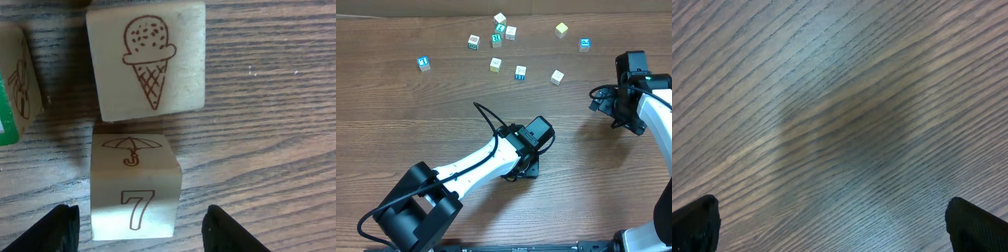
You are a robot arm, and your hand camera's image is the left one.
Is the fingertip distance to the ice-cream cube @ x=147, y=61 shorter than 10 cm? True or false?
True.
